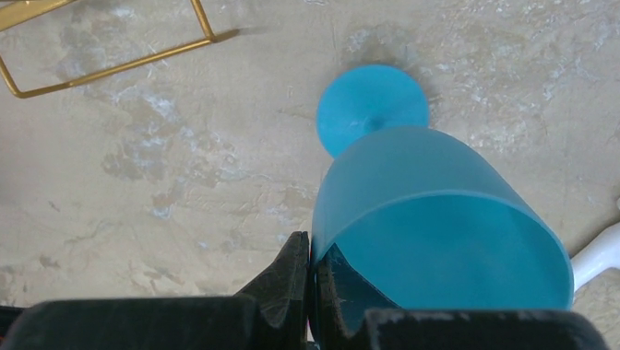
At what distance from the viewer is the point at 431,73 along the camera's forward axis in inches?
10.48

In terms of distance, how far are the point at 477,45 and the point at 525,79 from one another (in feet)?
0.129

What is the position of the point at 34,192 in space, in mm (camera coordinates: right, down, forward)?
(-260, 17, 381)

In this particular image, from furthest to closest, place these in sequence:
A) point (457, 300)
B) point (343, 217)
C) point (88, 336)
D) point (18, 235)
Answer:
point (18, 235), point (457, 300), point (343, 217), point (88, 336)

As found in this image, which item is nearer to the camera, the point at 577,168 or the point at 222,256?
the point at 577,168

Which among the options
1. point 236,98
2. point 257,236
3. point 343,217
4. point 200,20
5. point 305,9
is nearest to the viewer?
point 343,217

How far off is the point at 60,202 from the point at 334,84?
293mm

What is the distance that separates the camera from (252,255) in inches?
14.35

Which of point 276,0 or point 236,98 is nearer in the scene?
point 276,0

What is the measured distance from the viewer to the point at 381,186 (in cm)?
11.4

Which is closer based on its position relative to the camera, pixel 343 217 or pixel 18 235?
pixel 343 217

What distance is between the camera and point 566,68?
24.9 centimetres

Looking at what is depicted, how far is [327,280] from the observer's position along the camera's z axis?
0.095 meters

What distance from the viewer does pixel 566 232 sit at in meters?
0.297

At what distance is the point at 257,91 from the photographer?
295 mm

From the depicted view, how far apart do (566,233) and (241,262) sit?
27.0 cm

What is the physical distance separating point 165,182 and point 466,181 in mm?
290

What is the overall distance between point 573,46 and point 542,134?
0.194ft

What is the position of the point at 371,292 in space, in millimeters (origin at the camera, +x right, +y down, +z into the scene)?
(13, 25, 85)

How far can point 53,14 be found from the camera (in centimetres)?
29.9

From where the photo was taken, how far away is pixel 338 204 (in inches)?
4.66

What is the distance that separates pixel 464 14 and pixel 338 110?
99mm

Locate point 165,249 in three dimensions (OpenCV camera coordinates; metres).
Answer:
(-0.136, 0.070, 0.382)
